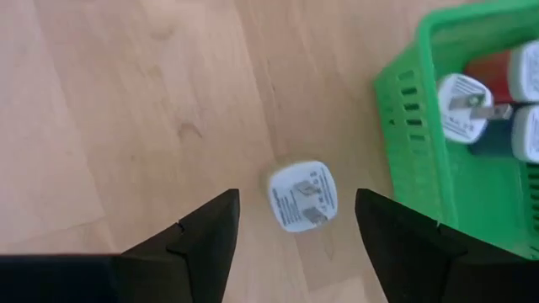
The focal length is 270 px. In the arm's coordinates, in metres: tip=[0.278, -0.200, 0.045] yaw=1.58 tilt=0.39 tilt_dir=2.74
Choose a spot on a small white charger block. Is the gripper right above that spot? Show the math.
Small white charger block: pixel (302, 195)
Spot straight below the gripper: (290, 194)
Error right in the image ≈ 0.005 m
Error up in the image ≈ -0.001 m
Image right, in the arm's axes = (cos(yaw), sin(yaw)) = (cos(1.58), sin(1.58)) = (-0.009, 1.000)
Image up, in the arm's axes = (-sin(yaw), cos(yaw)) = (-1.000, -0.009)
Move = error right × image right + error up × image up = 0.005 × (-0.009, 1.000) + (-0.001) × (-1.000, -0.009) = (0.001, 0.005) m
New position = tip + move = (0.278, -0.200) + (0.001, 0.005) = (0.279, -0.195) m
Distance to move = √(0.001² + 0.005²) = 0.005 m
Lined up (within 0.02 m)? 0.005 < 0.02, so yes
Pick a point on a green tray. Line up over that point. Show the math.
Green tray: pixel (421, 126)
Spot straight below the gripper: (290, 194)
Error right in the image ≈ 0.053 m
Error up in the image ≈ 0.030 m
Image right, in the arm's axes = (cos(yaw), sin(yaw)) = (cos(1.58), sin(1.58)) = (-0.009, 1.000)
Image up, in the arm's axes = (-sin(yaw), cos(yaw)) = (-1.000, -0.009)
Move = error right × image right + error up × image up = 0.053 × (-0.009, 1.000) + 0.030 × (-1.000, -0.009) = (-0.030, 0.053) m
New position = tip + move = (0.278, -0.200) + (-0.030, 0.053) = (0.248, -0.147) m
Distance to move = √((-0.030)² + 0.053²) = 0.061 m
Lined up already (within 0.02 m)? 0.061 ≥ 0.02, so no
